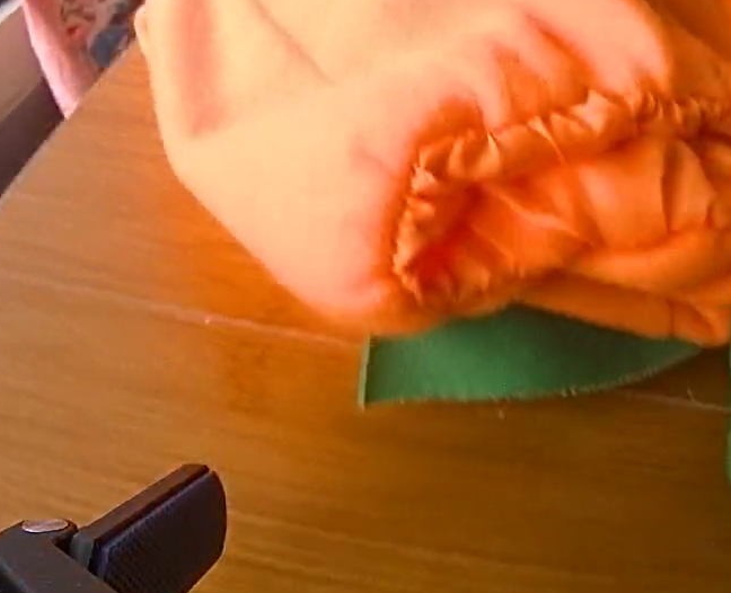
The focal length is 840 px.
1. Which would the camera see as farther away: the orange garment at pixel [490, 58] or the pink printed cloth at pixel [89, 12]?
the pink printed cloth
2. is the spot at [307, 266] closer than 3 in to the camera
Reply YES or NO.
NO
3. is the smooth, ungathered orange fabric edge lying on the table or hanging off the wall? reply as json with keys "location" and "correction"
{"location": "on the table", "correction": "the orange fabric has a gathered, ruffled edge, not a smooth one"}
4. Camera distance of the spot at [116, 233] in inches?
10.0 in
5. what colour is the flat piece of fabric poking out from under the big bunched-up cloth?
green
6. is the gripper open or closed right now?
i can't tell for sure, since only one of its fingers is in view.
